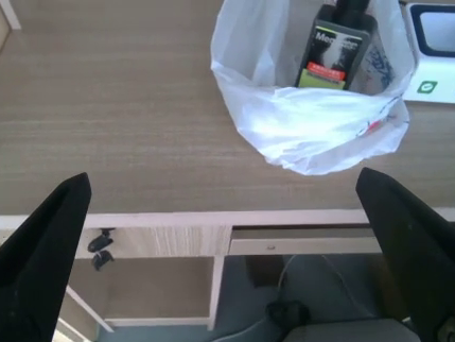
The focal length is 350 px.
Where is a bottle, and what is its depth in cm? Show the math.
Pixel: (344, 27)
Edge pixels: (310, 36), (365, 52)
Apparent size = sqrt((365 - 310)^2 + (52 - 36)^2) = 57 px
Actual size ≈ 5.7 cm
Distance = focal length * actual size / apparent size = 350 * 5.7 / 57 = 35.0 cm
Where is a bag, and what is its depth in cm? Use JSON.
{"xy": [315, 129], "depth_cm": 32.1}
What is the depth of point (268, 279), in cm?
99.3
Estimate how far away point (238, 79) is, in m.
0.375
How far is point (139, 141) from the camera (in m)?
0.388
